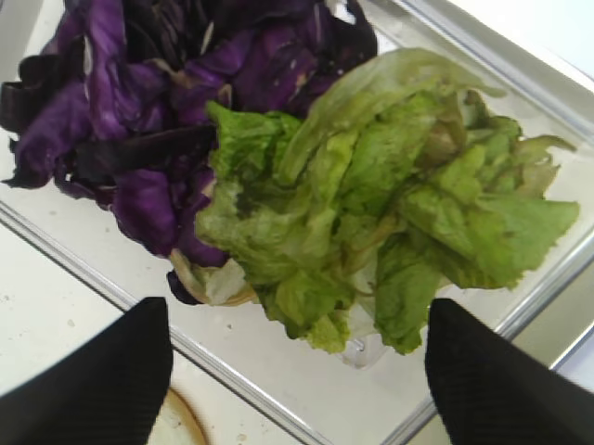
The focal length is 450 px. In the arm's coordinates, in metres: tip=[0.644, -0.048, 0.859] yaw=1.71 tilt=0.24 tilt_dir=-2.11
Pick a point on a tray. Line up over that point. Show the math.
Tray: at (329, 402)
Where the gripper would land: (318, 279)
Error right in the image ~ 0.001 m
Error up in the image ~ -0.078 m
Image right, in the arm's axes = (cos(yaw), sin(yaw)) = (cos(1.71), sin(1.71)) = (-0.139, 0.990)
Image up, in the arm's axes = (-sin(yaw), cos(yaw)) = (-0.990, -0.139)
Move = error right * image right + error up * image up = 0.001 * (-0.139, 0.990) + (-0.078) * (-0.990, -0.139) = (0.077, 0.012) m
Target = tip + move = (0.644, -0.048) + (0.077, 0.012) = (0.721, -0.036) m
Distance to move = sqrt(0.077**2 + 0.012**2) = 0.078 m
Lined up to begin with (within 0.02 m)? 0.078 >= 0.02, so no
